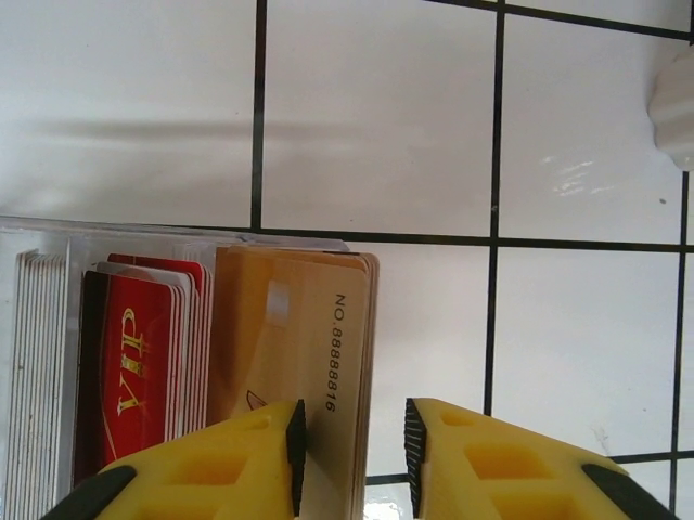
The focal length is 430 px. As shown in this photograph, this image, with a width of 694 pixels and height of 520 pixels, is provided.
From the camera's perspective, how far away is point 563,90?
188 mm

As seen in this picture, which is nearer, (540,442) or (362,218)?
(540,442)

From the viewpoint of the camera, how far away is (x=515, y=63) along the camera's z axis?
0.600 feet

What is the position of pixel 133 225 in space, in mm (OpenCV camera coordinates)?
(-77, -14, 154)

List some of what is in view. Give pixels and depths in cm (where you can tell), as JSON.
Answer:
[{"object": "clear tray", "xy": [131, 228]}, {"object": "gold card", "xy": [282, 336], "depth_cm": 10.6}]

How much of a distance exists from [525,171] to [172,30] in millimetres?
151

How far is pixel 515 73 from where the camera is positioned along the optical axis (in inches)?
7.20

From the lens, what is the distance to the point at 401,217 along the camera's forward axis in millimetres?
175

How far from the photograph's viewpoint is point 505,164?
0.183 m

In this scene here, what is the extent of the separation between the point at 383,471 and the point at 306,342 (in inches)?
4.17

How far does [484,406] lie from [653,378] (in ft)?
0.290

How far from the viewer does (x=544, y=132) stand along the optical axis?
0.612 feet

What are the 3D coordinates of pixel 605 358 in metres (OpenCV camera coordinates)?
(0.120, 0.043, 0.196)

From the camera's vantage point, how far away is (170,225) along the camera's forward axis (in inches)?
6.19

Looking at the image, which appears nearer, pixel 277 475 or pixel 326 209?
pixel 277 475

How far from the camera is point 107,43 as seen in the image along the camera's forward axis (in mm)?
151

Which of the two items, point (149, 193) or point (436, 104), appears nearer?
point (149, 193)

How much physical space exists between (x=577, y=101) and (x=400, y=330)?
12.9cm
